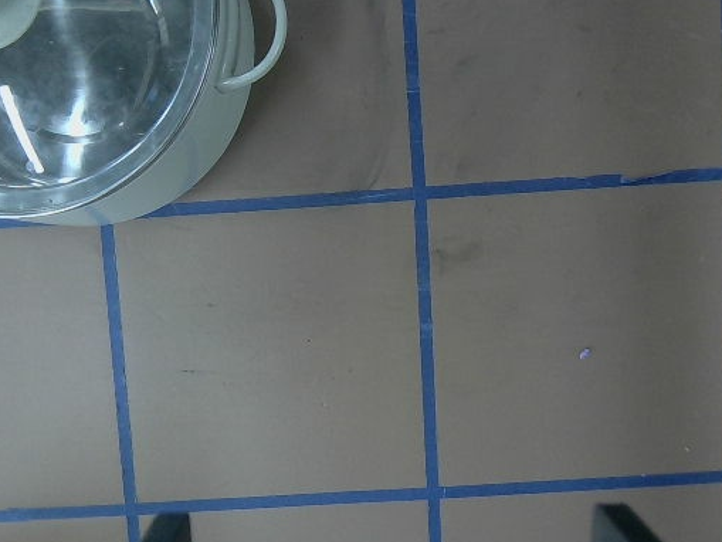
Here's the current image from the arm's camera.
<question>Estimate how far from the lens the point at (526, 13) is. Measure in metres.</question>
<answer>0.490 m</answer>
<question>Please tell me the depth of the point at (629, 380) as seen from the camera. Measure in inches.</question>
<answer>20.4 in</answer>
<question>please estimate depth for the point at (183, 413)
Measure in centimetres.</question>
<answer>51.8 cm</answer>
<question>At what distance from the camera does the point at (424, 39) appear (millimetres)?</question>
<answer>492 mm</answer>
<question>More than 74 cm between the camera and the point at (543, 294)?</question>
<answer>Nope</answer>
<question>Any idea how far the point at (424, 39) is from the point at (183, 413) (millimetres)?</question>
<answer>345 mm</answer>
